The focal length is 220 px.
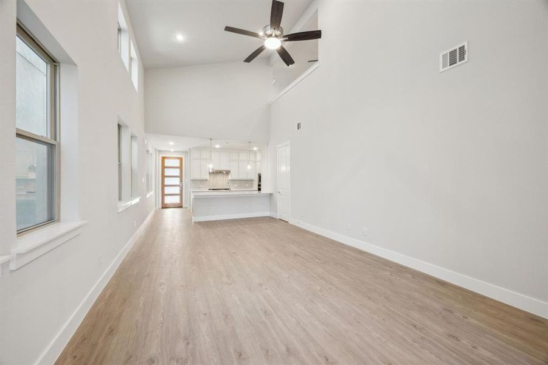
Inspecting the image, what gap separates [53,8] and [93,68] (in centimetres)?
79

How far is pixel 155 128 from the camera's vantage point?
6.13 meters

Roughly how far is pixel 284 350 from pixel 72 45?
9.48 feet

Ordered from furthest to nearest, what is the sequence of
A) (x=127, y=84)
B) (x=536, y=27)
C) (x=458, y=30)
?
1. (x=127, y=84)
2. (x=458, y=30)
3. (x=536, y=27)

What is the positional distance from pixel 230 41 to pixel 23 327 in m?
6.32

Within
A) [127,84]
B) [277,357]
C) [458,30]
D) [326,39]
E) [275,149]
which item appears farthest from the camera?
[275,149]

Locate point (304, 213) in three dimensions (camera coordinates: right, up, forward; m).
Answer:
(0.76, -0.78, 5.47)

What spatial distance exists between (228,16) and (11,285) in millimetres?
5494

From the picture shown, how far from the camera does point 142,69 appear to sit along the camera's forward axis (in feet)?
18.6

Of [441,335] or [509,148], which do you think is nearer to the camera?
[441,335]

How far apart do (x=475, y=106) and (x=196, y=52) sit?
605cm

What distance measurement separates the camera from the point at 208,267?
303 centimetres

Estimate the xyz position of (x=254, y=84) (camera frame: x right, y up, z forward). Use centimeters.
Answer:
(-64, 322, 724)

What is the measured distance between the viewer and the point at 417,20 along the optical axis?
2883mm

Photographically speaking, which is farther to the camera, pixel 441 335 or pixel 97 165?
pixel 97 165

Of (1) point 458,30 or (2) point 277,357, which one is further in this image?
(1) point 458,30

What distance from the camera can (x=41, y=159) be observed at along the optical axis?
161 centimetres

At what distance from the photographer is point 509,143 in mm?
2111

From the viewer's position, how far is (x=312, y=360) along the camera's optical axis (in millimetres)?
1458

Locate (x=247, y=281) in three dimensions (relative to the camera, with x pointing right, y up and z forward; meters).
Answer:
(-0.31, -1.18, 2.60)

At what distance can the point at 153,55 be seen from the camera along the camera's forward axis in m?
5.50

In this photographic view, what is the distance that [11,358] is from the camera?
3.55 ft

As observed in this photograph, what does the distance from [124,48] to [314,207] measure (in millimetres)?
4781
